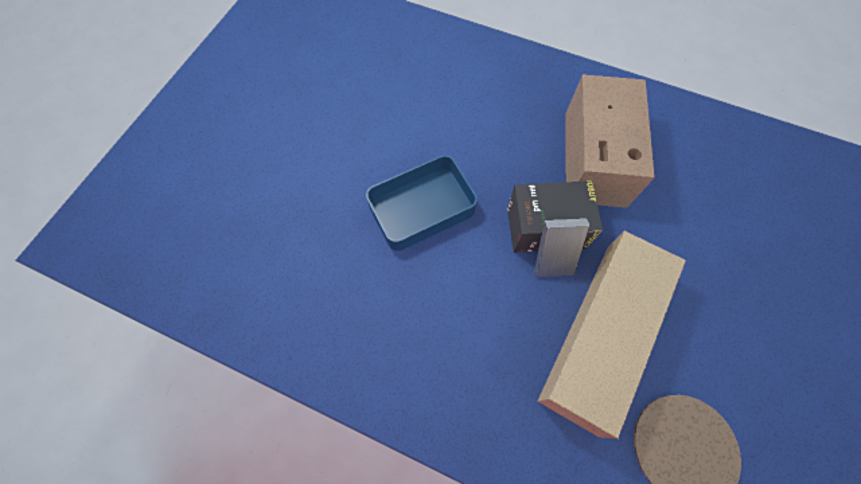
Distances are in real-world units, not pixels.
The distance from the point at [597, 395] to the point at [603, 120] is 28.1 cm.
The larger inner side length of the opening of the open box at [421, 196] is 10.5 cm.
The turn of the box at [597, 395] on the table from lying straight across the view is 60 deg.
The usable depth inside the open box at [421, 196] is 2.6 cm.
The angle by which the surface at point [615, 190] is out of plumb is 0 deg.
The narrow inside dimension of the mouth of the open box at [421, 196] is 7.0 cm.
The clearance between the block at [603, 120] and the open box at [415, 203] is 10.7 cm.
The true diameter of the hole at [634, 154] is 1.5 cm.
